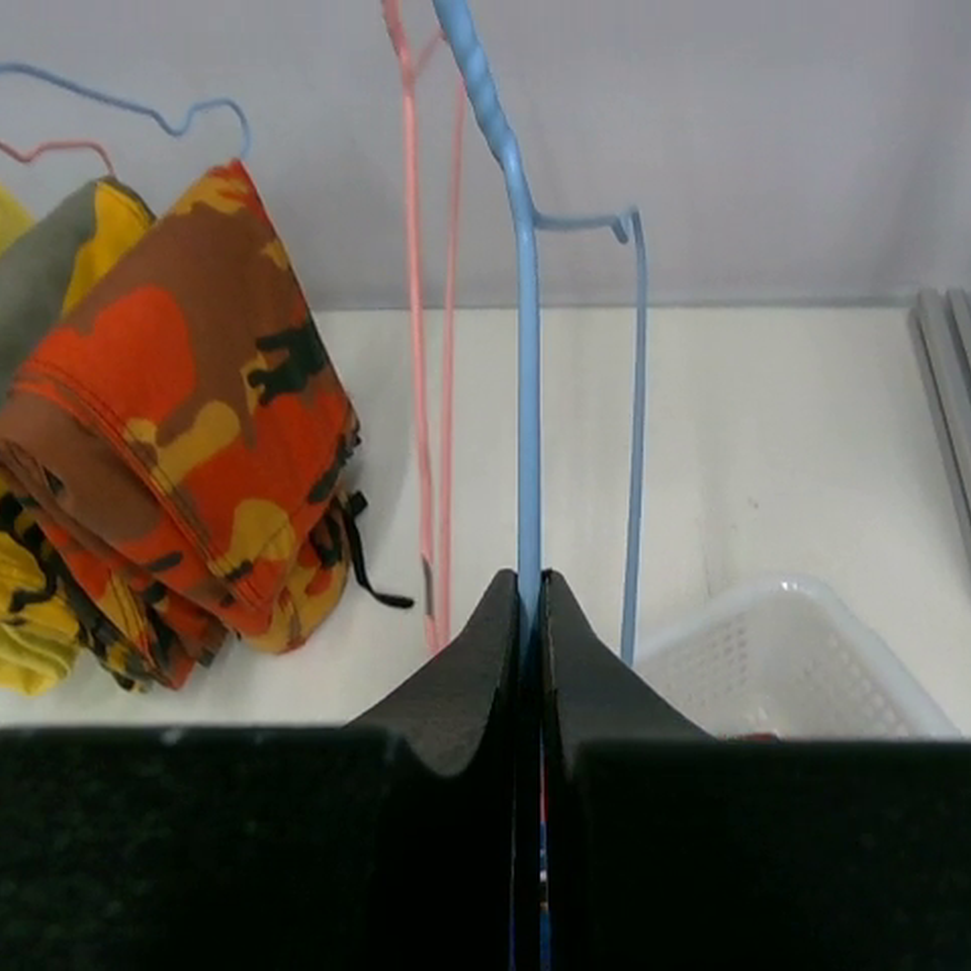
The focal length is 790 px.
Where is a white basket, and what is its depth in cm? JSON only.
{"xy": [777, 658], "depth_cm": 52.7}
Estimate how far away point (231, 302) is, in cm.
45.9
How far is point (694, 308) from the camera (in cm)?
77.9
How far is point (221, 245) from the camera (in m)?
0.457
